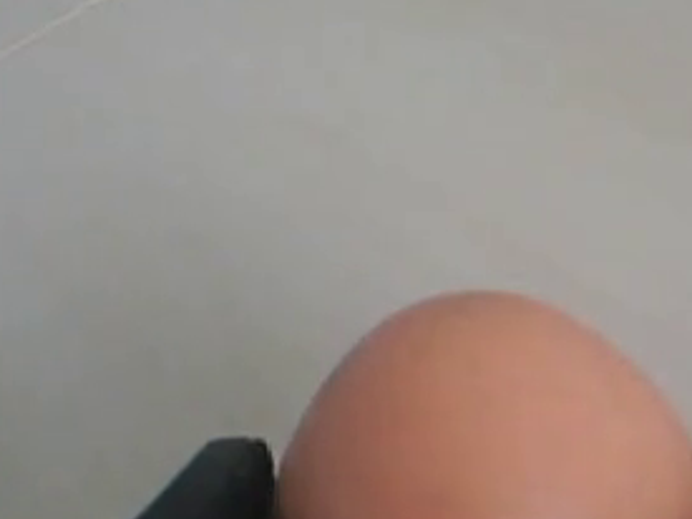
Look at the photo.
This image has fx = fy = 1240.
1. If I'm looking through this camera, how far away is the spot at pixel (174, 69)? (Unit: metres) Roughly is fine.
The camera is 0.48m from the spot at pixel (174, 69).
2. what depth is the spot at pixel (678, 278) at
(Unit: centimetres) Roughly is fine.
Its depth is about 29cm.
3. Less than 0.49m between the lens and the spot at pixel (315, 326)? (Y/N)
Y
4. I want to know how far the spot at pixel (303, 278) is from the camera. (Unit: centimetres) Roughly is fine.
I'd estimate 35cm.
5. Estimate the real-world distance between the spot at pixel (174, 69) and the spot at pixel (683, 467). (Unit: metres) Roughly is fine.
Approximately 0.39m.
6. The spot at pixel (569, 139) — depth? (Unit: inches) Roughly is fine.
It's 14in away.
